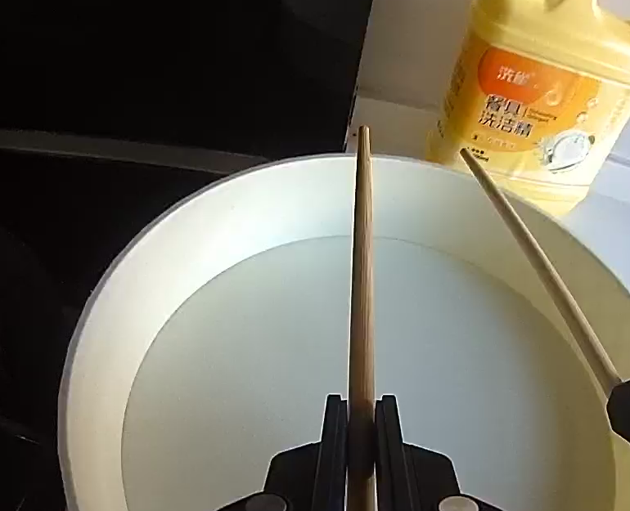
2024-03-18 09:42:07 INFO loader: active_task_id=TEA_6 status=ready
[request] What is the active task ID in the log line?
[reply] TEA_6
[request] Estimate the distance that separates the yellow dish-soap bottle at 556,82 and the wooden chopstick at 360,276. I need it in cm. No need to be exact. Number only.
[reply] 23
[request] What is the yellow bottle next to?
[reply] It is next to the rim of the round, pale pan.
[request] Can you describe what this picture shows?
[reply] A black gripper holds a wooden stick over a pale round pan, with a second wooden stick to the right, a yellow bottle behind and a dark surface on the left.
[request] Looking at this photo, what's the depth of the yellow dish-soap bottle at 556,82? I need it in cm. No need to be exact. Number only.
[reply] 29
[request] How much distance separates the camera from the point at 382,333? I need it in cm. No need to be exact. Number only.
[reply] 27
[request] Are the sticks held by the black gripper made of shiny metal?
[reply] No, they look like they are made of wood.
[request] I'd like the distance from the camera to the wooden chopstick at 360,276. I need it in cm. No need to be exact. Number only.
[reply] 16
